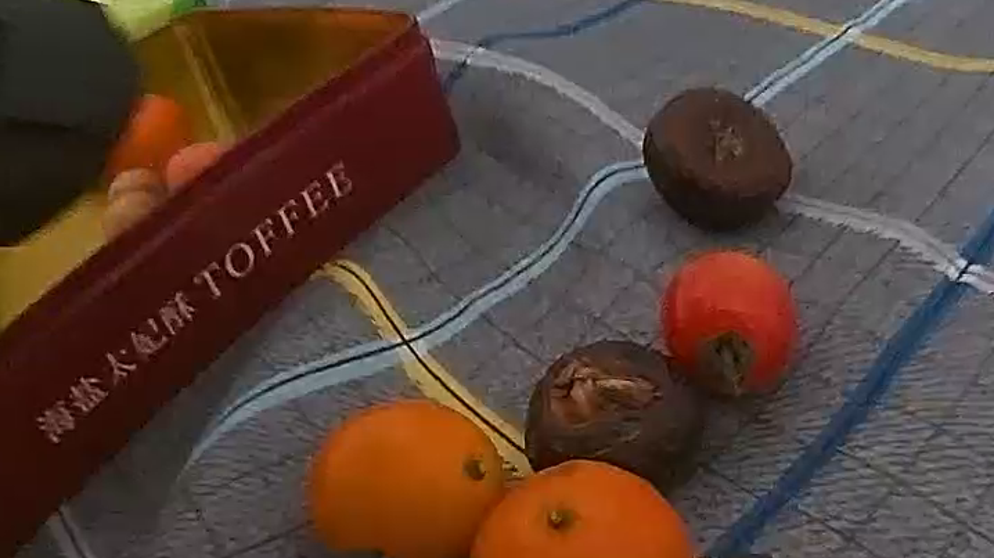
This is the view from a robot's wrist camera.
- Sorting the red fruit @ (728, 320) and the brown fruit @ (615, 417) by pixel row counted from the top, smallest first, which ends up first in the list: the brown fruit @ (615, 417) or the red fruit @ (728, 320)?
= the red fruit
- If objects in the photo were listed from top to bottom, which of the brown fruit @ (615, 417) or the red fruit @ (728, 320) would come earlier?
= the red fruit
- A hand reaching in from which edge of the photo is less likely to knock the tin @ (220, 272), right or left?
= right
